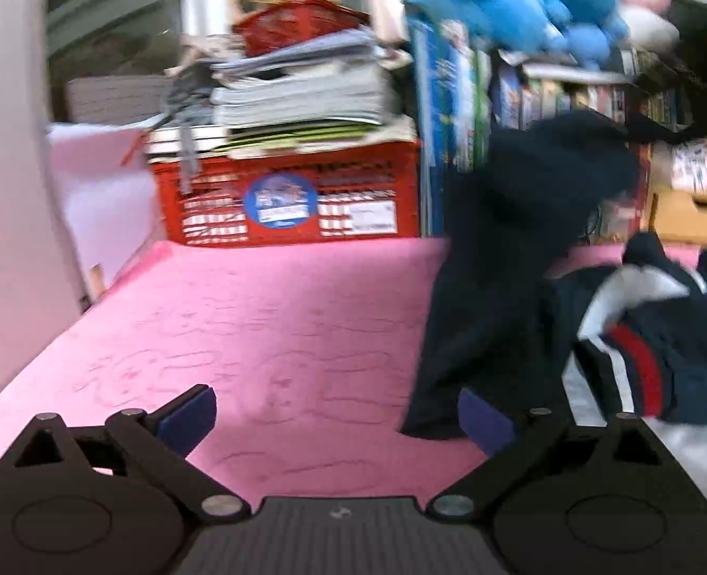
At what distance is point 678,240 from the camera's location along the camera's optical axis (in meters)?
0.455

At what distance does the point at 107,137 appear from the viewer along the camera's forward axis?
386mm

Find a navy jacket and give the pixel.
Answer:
(700, 354)

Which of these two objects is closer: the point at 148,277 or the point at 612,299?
the point at 612,299

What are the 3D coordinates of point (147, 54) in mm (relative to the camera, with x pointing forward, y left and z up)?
(483, 321, 370)

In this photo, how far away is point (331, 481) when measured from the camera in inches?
7.21

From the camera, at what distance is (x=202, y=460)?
0.642ft

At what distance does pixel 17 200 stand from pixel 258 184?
302mm

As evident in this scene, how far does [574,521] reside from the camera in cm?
4.9

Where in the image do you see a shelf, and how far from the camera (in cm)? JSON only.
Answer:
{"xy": [579, 95], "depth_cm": 44.8}

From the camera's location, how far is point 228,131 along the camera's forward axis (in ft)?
1.474

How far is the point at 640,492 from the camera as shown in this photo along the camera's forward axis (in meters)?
0.051

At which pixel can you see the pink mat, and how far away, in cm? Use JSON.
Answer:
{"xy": [262, 333], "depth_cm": 31.7}

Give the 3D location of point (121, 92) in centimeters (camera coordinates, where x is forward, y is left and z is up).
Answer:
(42.8, 31.5, 27.1)

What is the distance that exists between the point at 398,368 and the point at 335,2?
49.3cm

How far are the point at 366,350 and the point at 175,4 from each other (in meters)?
0.696

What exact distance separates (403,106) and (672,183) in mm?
416

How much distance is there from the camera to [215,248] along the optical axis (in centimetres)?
53.4

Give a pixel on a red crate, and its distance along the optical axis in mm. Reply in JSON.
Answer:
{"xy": [289, 201], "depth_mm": 499}

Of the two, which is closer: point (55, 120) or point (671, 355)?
point (671, 355)

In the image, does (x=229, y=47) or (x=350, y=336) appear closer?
(x=350, y=336)
